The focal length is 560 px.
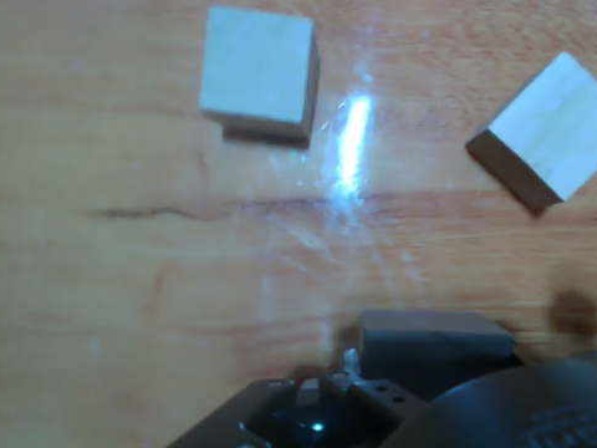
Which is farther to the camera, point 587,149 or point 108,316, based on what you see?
point 108,316

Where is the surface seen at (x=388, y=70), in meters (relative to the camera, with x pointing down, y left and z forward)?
(-0.084, -0.050, 0.307)

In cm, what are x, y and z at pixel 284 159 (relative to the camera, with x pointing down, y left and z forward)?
(-3.5, 0.8, 31.1)

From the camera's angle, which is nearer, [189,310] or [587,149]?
[587,149]

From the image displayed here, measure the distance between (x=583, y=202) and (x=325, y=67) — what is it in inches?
6.25

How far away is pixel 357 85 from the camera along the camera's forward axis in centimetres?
30.8

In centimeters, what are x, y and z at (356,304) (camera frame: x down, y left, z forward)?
(4.4, -3.2, 30.7)

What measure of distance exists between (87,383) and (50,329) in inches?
1.44

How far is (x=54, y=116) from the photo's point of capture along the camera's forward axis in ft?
1.054

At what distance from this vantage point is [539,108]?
0.253 m

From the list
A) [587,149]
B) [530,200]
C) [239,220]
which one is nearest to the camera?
[587,149]

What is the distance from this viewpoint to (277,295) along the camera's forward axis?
310 millimetres

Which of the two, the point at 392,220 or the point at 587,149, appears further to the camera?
the point at 392,220

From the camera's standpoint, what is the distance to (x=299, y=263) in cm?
31.0

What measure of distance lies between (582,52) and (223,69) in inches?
7.61

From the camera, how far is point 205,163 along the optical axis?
12.39 inches

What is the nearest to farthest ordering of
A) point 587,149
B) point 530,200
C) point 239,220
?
point 587,149
point 530,200
point 239,220

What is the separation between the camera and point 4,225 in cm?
32.3

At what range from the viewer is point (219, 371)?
0.313 meters

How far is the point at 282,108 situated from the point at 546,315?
0.586 feet

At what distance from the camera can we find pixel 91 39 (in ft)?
1.050

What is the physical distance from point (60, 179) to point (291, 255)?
134 millimetres

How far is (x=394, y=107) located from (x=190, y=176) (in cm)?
11.9
